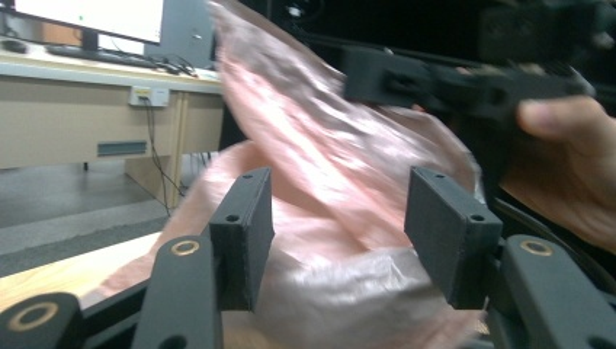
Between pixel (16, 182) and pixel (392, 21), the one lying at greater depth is pixel (16, 182).
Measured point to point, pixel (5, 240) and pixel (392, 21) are 178 centimeters apart.
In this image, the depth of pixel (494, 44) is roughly 20 centimeters.
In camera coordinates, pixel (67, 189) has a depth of 172 centimeters.
